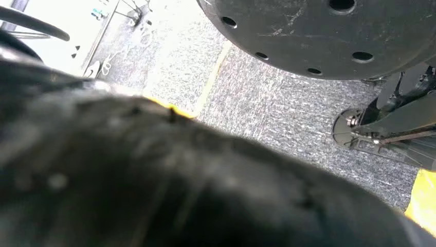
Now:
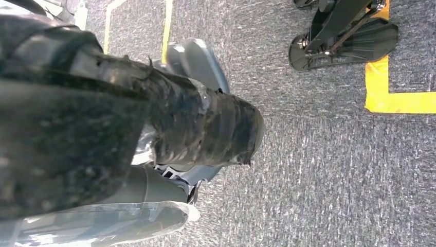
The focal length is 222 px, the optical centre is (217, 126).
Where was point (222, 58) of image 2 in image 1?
[265, 100]
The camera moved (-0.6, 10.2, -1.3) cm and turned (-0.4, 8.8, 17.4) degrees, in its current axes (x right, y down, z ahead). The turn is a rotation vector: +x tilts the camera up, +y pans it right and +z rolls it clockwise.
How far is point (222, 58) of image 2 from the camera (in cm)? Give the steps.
Same point in image 1: (265, 100)
Lens distortion: small
Without the rotation = (265, 100) rotated by (0.4, -8.8, -17.4) degrees = (221, 91)
Parallax in y = 91 - 58 = 33 px
Pixels from centre = 91 - 126 = -35 px
Depth = (focal length * move down - pixels from centre * move ahead) / parallax = (222 * 10.2 - (-35) * (-1.3)) / 33 = (2264.4 - 45.5) / 33 = 2218.9 / 33 = 67.2 cm
